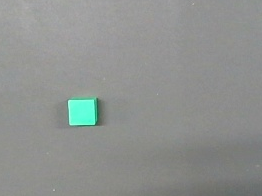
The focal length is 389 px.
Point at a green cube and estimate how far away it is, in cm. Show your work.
Pixel: (81, 112)
Edge pixels: (68, 112), (97, 112)
Size in the image = 97 - 68 = 29 px
True size: about 4.2 cm
Distance = focal length * true size / size in the image = 389 * 4.2 / 29 = 56.3 cm
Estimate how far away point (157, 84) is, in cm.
56.5
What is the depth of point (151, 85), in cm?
56.5
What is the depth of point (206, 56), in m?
0.558
